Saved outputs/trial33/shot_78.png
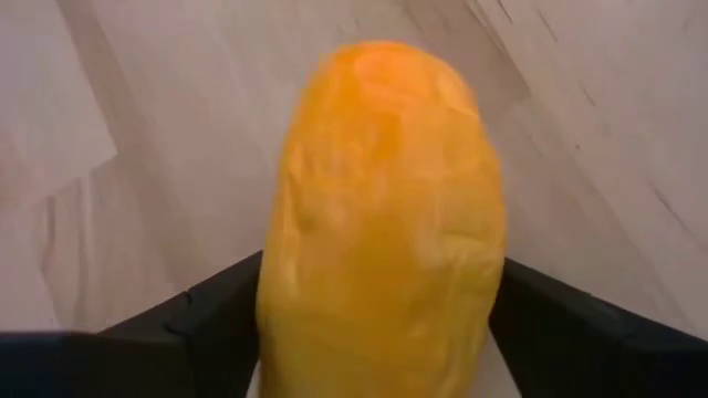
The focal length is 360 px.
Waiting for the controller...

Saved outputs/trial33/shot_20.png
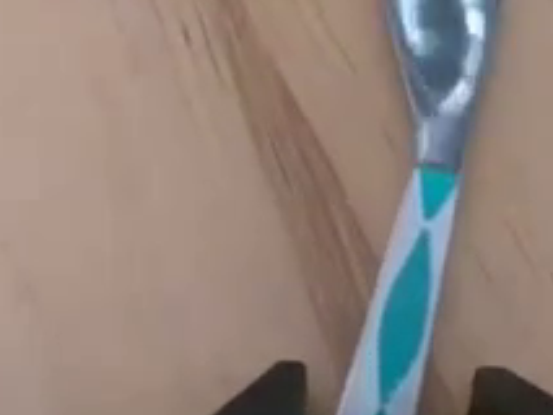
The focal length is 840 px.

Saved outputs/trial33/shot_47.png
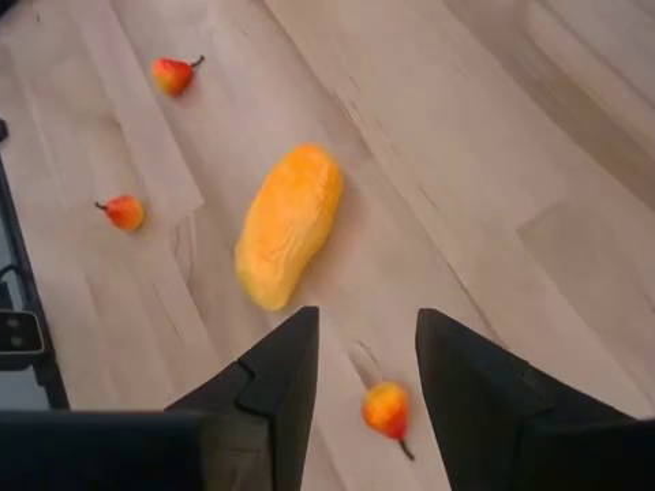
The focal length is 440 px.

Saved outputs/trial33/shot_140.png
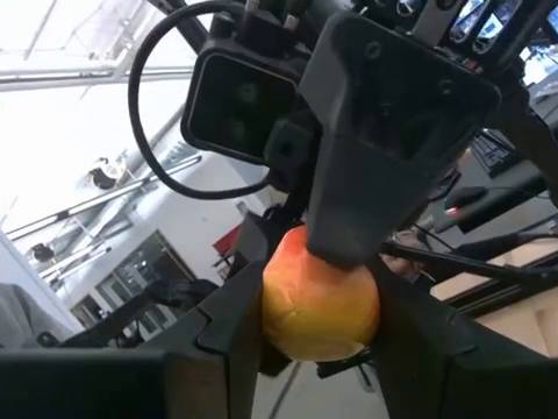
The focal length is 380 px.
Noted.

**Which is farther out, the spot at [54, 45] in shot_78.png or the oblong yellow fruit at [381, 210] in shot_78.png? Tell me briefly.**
The spot at [54, 45] in shot_78.png is further away.

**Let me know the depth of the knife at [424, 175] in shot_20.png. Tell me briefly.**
0.107 meters from the camera.

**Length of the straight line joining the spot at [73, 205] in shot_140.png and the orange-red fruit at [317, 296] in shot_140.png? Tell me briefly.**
That's roughly 6.376 meters.

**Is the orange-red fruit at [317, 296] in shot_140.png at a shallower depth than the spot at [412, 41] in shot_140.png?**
yes

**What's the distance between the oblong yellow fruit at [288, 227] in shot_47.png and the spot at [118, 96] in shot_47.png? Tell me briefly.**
roughly 0.282 meters

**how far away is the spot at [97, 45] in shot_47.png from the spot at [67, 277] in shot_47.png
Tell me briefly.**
Straight line: 0.255 meters.

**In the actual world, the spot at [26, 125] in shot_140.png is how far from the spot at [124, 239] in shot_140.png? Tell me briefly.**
That's roughly 2.413 meters.

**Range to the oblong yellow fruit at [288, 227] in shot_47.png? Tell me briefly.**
Its depth is about 0.296 meters.

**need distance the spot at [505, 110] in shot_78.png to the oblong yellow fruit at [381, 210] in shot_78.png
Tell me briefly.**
The distance is about 0.074 meters.

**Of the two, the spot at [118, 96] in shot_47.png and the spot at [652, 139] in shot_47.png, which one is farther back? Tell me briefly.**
The spot at [118, 96] in shot_47.png, it's more distant.

